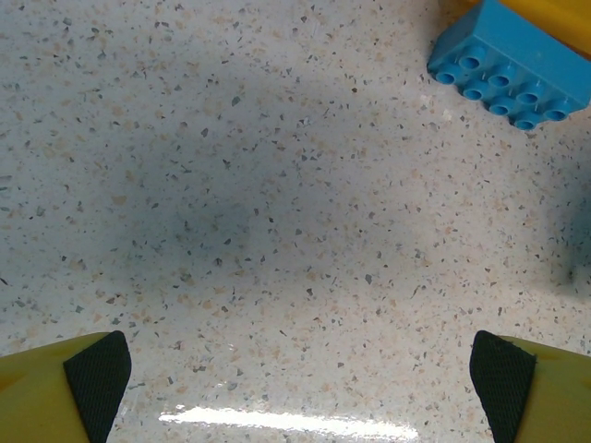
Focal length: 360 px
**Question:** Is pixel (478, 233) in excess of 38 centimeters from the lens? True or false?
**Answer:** False

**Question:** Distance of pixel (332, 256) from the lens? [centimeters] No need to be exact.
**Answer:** 16

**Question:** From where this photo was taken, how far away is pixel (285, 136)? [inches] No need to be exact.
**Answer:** 6

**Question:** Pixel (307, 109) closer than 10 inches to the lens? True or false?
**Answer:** True

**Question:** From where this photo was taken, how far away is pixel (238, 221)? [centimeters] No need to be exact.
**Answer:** 15

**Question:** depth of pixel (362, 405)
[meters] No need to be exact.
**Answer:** 0.16

